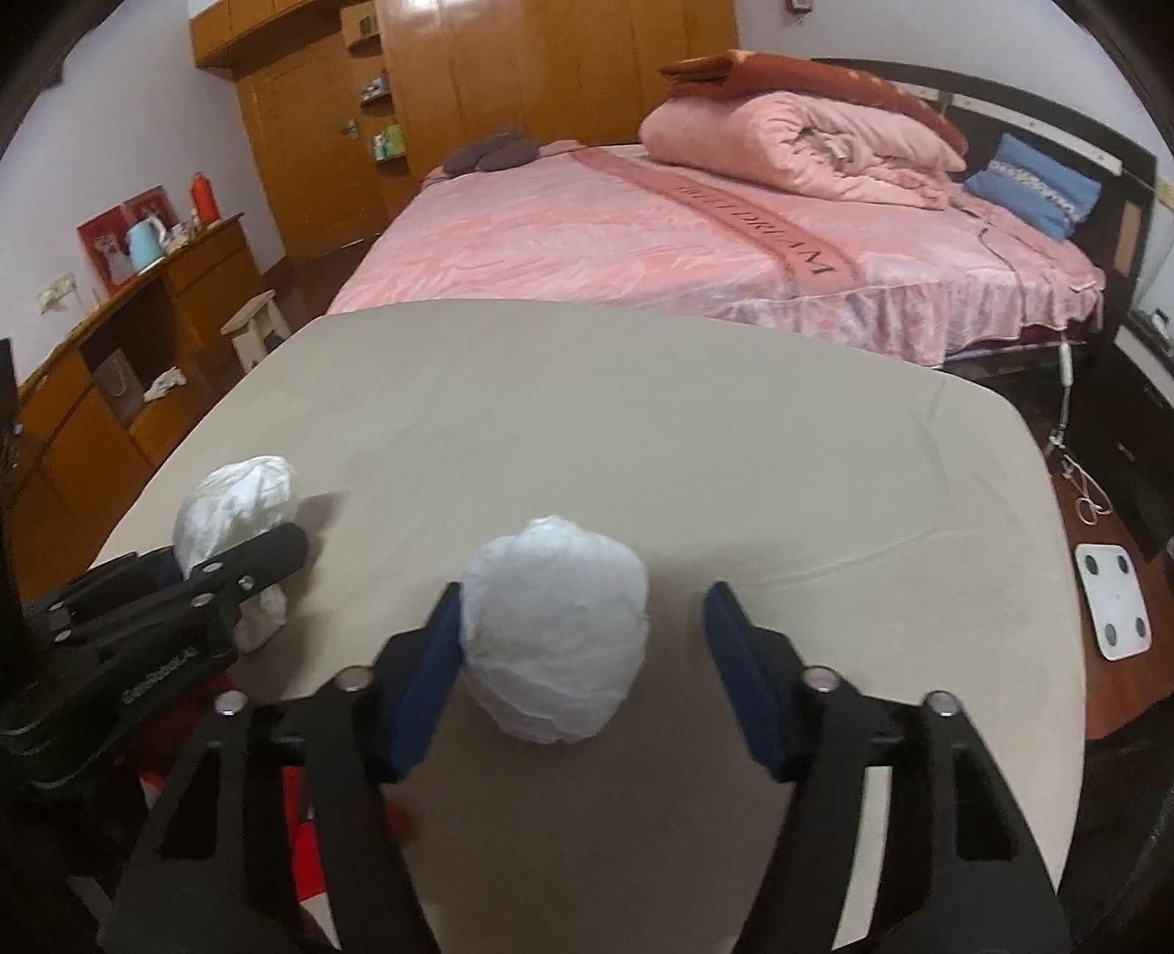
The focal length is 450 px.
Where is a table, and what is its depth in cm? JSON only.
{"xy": [734, 441], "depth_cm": 17.3}
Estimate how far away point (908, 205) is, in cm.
67.0
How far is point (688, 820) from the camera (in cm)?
8.8
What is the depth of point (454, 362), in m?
0.241
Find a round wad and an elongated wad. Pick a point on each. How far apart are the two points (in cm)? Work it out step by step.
Round wad: at (558, 632), depth ≈ 9.5 cm
Elongated wad: at (235, 507), depth ≈ 12.0 cm
Difference in the image plane ≈ 11.8 cm
Depth difference = 12.0 − 9.5 = 2.5 cm
Total distance = √(difference in the image plane² + depth difference²) = √(11.8² + 2.5²) = 12.1 cm
